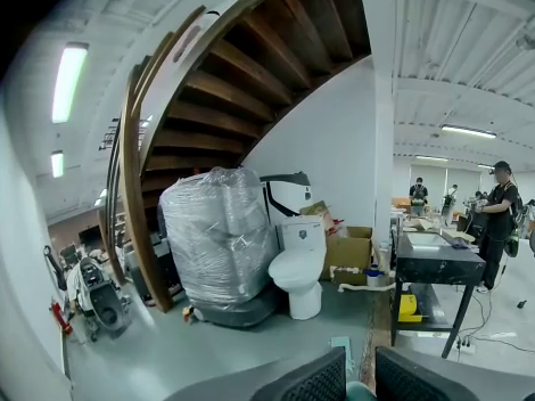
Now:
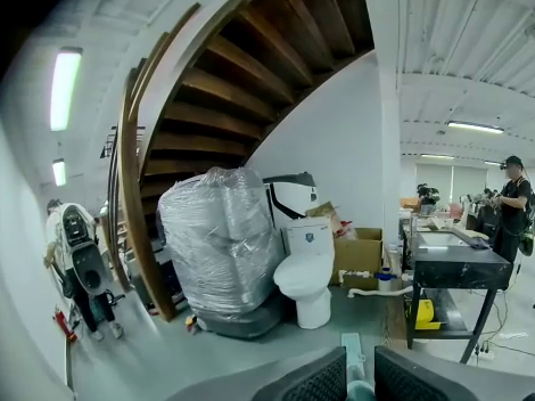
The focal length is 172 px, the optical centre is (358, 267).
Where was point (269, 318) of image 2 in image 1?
[263, 308]
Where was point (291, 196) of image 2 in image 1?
[287, 195]
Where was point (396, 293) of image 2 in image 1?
[383, 288]
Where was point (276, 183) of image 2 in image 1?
[272, 182]
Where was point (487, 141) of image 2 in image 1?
[481, 145]
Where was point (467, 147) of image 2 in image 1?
[461, 150]
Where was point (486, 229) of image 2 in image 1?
[474, 231]
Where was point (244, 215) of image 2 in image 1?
[242, 212]
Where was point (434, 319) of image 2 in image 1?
[416, 312]
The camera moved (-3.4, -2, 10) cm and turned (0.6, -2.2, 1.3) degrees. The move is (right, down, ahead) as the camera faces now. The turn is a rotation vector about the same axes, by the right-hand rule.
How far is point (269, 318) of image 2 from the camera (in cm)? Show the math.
In image 1: (263, 308)
Lens distortion: too large to triangulate
Depth ~ 114.2 cm
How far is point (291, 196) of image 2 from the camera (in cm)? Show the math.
In image 1: (287, 195)
Lens distortion: too large to triangulate
Depth ~ 151.4 cm
